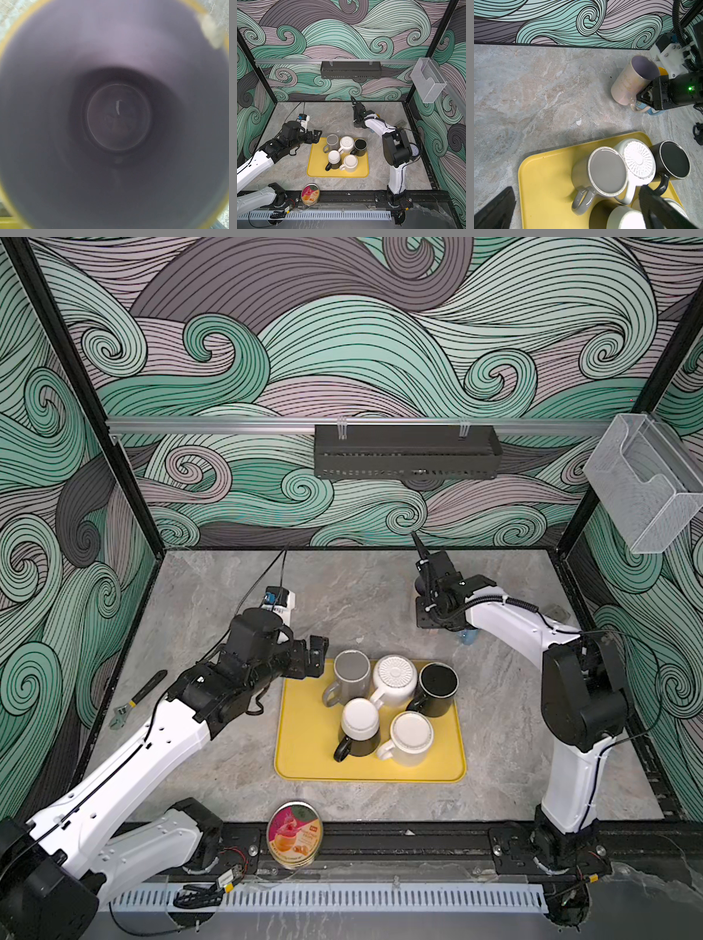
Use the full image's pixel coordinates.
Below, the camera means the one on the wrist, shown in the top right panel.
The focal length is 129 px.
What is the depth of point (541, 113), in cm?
36.2
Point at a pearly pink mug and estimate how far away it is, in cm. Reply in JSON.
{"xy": [629, 83], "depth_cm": 34.8}
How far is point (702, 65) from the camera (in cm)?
21.4
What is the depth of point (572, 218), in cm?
27.1
